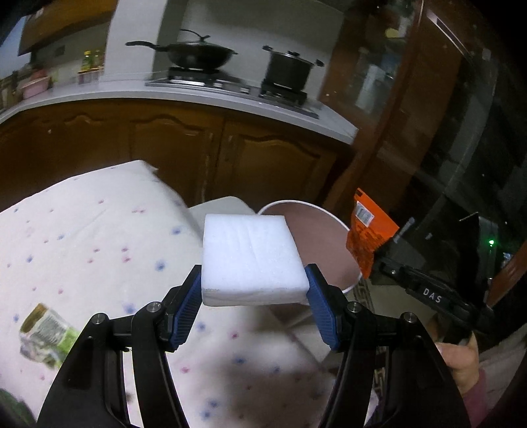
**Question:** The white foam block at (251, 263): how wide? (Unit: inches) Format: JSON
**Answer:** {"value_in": 2.2}

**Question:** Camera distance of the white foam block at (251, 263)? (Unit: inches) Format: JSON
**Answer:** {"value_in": 4.3}

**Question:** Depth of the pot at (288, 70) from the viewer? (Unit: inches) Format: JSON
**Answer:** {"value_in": 28.5}

